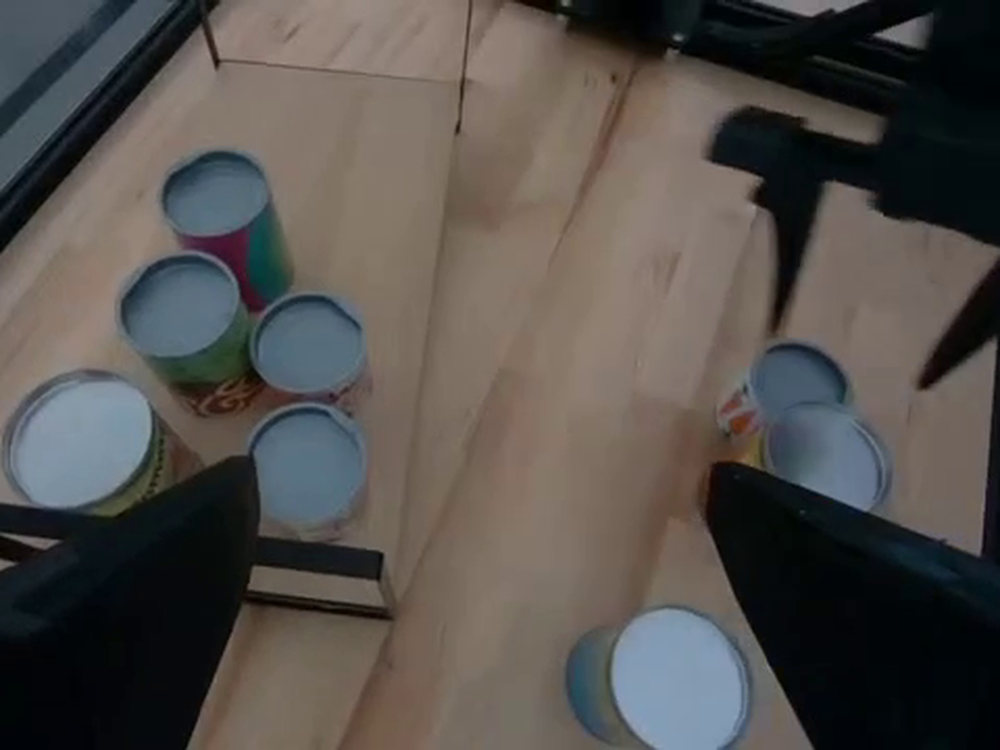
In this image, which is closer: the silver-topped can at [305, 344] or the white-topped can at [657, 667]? The white-topped can.
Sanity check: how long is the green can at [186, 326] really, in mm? 93 mm.
